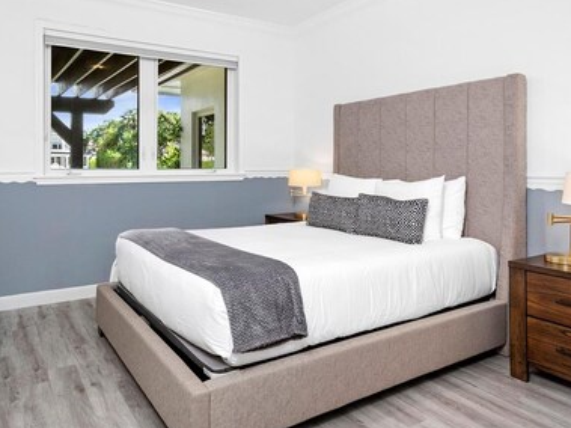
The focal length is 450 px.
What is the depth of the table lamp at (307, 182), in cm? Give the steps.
Edge pixels: (287, 181), (322, 181)
True size ≈ 33.8 cm
Size in pixels = 322 − 287 = 35 px
Distance from the camera = focal length × true size / size in pixels = 450 × 33.8 / 35 = 434.6 cm
